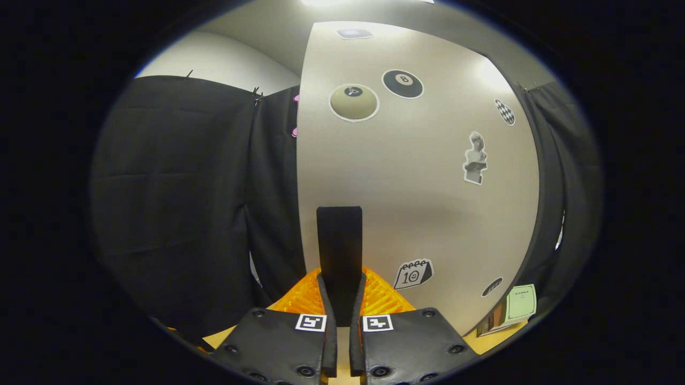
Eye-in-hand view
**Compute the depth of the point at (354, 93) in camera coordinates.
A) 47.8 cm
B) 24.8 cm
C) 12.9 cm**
C) 12.9 cm

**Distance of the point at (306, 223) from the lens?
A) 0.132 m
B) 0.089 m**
A) 0.132 m

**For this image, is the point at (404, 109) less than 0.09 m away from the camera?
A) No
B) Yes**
A) No

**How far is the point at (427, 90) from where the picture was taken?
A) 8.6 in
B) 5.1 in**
B) 5.1 in

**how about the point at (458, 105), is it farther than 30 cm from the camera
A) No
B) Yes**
A) No

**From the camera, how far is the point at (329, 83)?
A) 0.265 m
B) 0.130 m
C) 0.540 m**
B) 0.130 m

